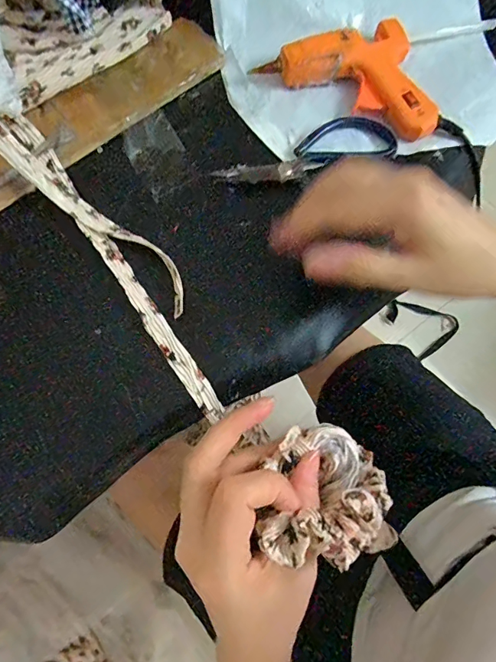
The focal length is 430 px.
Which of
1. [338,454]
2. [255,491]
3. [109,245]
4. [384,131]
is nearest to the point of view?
[255,491]

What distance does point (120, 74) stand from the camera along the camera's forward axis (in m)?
0.361

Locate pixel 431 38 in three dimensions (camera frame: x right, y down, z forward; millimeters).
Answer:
(169, -270, 393)

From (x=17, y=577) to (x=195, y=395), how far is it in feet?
1.634

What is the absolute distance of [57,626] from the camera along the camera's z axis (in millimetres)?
604

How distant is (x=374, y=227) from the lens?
0.242 meters

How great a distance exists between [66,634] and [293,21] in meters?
0.805

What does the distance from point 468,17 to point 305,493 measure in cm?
45.0

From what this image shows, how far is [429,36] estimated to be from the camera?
39.5 cm

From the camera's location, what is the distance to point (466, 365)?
108.8 centimetres

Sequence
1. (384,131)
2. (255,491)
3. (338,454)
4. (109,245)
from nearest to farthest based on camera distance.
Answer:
1. (255,491)
2. (338,454)
3. (109,245)
4. (384,131)

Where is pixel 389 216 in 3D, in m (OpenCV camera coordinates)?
(0.079, -0.064, 0.237)

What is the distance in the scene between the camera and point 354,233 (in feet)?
0.810

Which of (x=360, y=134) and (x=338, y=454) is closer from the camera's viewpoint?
(x=338, y=454)

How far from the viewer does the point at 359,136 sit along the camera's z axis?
0.369m

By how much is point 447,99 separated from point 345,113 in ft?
0.384

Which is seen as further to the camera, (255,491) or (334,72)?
(334,72)

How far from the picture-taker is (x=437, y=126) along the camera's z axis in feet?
1.192

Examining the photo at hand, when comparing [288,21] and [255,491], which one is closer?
[255,491]

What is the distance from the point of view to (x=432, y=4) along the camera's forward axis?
15.54 inches

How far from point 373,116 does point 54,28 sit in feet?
0.923

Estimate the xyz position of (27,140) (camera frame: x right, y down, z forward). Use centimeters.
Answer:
(-17.4, -15.0, 33.7)

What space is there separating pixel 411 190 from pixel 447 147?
17.8 cm
